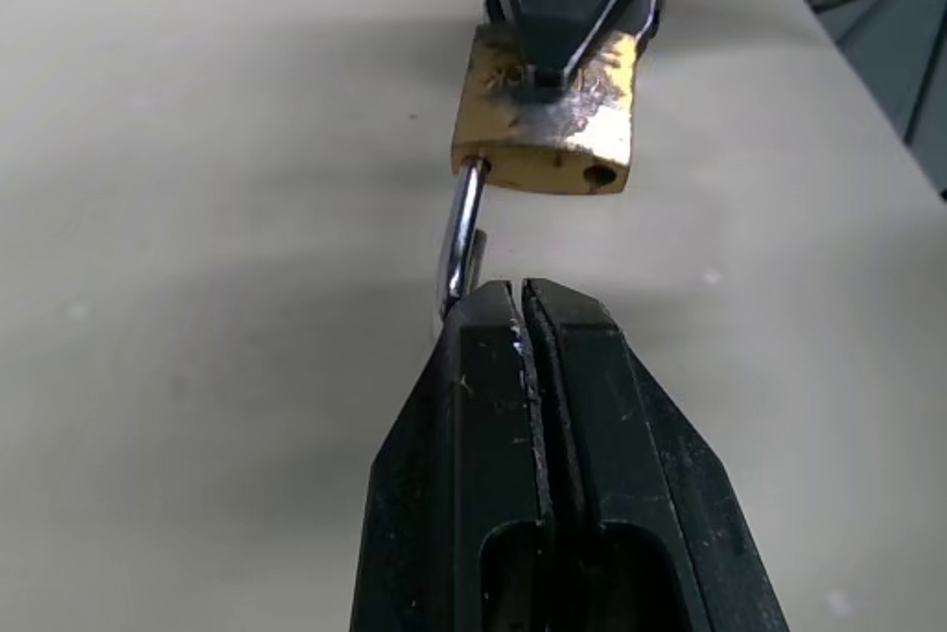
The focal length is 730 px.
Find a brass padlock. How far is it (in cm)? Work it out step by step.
Position in the image: (544, 135)
Opposite edges: (459, 105), (632, 114)
Size in the image = sqrt((632 - 459)**2 + (114 - 105)**2) = 173 px
Real size ~ 2.4 cm
Depth = focal length * real size / size in the image = 730 * 2.4 / 173 = 10.1 cm
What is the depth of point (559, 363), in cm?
7.3
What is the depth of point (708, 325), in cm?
20.3
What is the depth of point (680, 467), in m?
0.065
